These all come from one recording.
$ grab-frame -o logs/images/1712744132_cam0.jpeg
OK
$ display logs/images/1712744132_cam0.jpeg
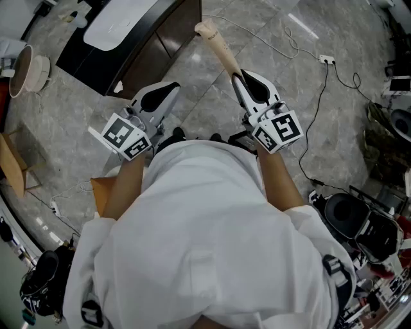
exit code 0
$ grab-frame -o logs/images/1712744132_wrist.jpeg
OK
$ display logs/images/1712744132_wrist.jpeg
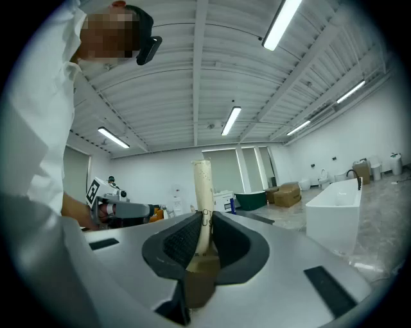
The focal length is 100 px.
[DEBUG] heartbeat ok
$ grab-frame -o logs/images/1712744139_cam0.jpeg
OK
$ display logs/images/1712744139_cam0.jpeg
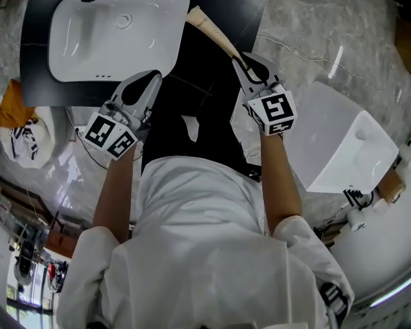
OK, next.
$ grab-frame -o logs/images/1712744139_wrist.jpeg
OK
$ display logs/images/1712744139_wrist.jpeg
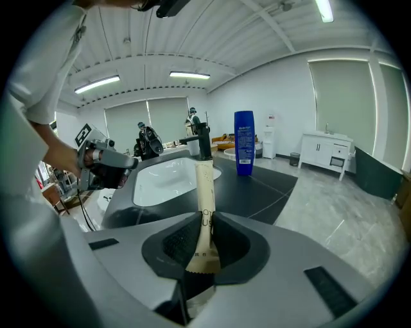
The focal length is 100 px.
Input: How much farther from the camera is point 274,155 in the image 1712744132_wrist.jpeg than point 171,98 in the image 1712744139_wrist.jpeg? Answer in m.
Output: 0.87
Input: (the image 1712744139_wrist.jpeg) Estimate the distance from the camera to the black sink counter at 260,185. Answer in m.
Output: 0.22
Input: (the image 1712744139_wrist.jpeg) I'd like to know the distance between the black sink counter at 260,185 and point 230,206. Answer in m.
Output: 0.10
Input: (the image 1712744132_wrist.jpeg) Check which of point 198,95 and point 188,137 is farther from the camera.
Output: point 188,137
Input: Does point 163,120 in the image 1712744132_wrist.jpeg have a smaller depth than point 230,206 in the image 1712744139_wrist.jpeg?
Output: No.
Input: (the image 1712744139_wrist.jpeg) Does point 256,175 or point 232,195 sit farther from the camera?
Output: point 256,175
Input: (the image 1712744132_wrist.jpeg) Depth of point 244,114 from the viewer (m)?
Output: 2.60
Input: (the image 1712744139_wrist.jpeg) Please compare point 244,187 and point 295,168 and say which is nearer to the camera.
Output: point 244,187
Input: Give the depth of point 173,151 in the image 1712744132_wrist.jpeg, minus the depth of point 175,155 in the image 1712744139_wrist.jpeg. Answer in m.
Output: 3.12
